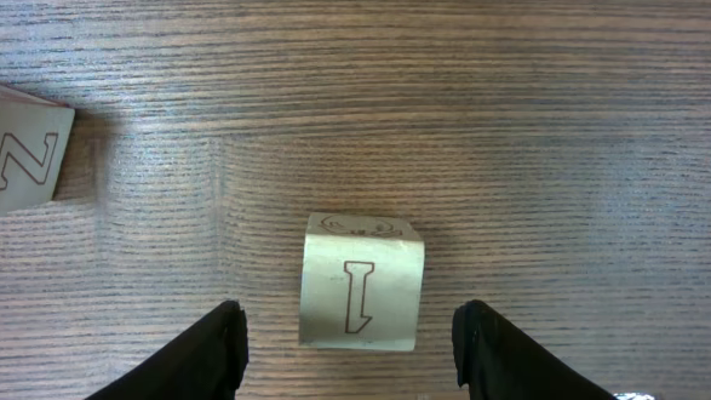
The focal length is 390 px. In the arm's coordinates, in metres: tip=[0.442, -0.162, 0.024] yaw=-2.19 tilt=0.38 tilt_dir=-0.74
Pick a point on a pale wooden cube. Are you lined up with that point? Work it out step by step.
Pale wooden cube: pixel (362, 266)
Going straight down, the gripper lands at: (352, 316)
Error right in the image ≈ 0.003 m
Error up in the image ≈ 0.013 m
Image right, in the arm's axes = (cos(yaw), sin(yaw)) = (cos(-2.19), sin(-2.19)) = (-0.580, -0.814)
Image up, in the arm's axes = (-sin(yaw), cos(yaw)) = (0.814, -0.580)
Move = error right × image right + error up × image up = 0.003 × (-0.580, -0.814) + 0.013 × (0.814, -0.580) = (0.009, -0.010) m
Target = tip + move = (0.442, -0.162) + (0.009, -0.010) = (0.451, -0.172) m
Length of the move = √(0.009² + (-0.010)²) = 0.013 m
Lined up (within 0.02 m)? 0.013 < 0.02, so yes
